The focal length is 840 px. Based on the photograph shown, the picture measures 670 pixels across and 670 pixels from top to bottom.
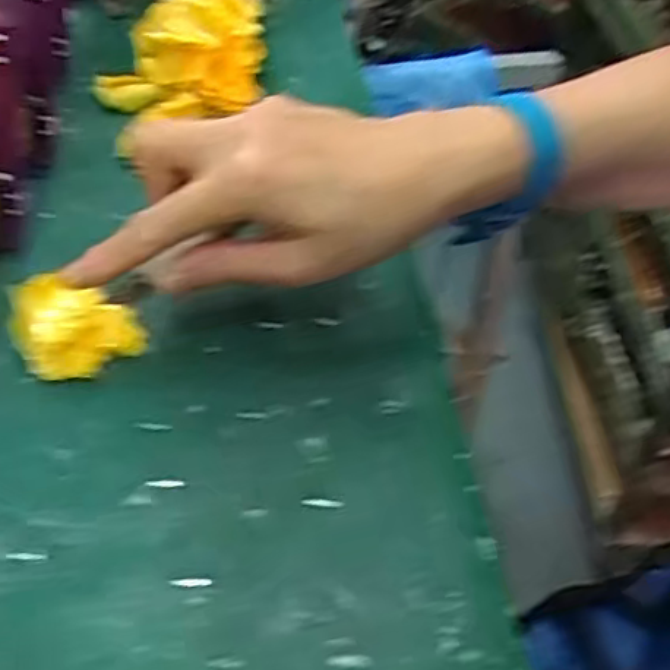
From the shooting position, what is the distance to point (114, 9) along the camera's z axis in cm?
64.2

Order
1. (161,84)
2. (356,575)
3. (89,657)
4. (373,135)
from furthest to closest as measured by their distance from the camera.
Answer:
(161,84) > (373,135) > (356,575) > (89,657)

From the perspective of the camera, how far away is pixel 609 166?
39.8 centimetres

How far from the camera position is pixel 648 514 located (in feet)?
3.484

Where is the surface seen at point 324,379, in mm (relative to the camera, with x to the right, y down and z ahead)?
(-6, 18, 367)

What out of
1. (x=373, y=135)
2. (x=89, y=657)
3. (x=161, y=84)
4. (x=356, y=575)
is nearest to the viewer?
(x=89, y=657)

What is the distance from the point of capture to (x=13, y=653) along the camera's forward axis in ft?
0.874

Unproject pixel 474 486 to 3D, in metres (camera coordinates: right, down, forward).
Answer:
(0.050, 0.055, 0.335)

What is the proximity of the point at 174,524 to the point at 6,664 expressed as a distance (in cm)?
7.3

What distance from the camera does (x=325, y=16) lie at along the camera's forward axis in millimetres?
662

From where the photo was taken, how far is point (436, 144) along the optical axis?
34.6 centimetres

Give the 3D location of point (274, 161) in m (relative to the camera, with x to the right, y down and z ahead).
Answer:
(-0.024, -0.066, 0.317)

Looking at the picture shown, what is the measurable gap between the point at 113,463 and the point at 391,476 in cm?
10.6

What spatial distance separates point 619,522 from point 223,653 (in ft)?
2.892

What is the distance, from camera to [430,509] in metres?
0.325

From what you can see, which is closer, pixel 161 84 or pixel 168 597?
pixel 168 597

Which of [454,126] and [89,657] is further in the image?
[454,126]

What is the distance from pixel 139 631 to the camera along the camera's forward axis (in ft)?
0.909

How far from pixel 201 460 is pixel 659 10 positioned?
3.599ft

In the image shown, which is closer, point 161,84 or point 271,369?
point 271,369

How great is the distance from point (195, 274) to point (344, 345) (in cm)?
8.0

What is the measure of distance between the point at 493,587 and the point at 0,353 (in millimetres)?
221

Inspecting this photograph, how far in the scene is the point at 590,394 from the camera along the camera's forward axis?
3.735ft
